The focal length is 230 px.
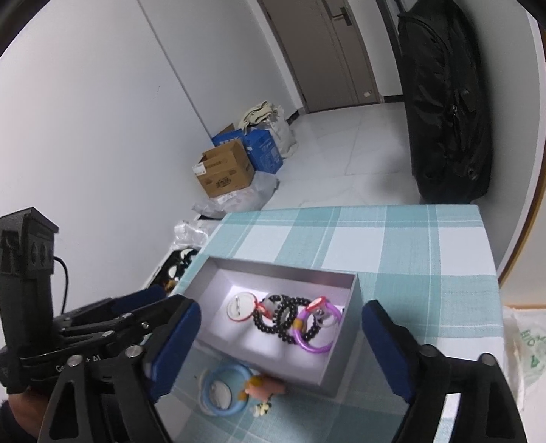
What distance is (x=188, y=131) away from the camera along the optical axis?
1.223 meters

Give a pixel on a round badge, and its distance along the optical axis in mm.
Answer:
(238, 307), 273 mm

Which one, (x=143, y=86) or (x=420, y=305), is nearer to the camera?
(x=420, y=305)

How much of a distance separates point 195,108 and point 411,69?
4.160ft

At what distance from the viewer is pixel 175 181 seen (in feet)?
3.832

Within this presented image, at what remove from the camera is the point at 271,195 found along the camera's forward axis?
129.4 cm

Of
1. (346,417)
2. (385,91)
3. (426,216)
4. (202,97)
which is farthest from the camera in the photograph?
(385,91)

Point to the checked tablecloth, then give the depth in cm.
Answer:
(409, 241), 24.9 cm

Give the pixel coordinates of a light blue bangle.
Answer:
[221,390]

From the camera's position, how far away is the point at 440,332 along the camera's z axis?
0.502 feet

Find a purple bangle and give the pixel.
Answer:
[316, 331]

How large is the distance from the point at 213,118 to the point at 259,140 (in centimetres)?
36.8

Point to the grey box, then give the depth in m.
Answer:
[337,361], 0.146 m

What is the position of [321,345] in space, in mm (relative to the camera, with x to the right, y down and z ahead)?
(46, 119, 198)

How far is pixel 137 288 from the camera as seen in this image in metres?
0.965

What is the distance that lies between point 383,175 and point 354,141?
507mm

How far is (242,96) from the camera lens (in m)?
1.627

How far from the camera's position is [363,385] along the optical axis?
15.1 cm

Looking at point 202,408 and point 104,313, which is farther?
point 202,408

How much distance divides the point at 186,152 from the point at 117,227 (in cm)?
56.8

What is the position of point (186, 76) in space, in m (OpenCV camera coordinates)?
(-0.534, -0.900, 1.163)

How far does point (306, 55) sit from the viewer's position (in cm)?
193.9

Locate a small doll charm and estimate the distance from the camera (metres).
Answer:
[263,388], 0.166 metres
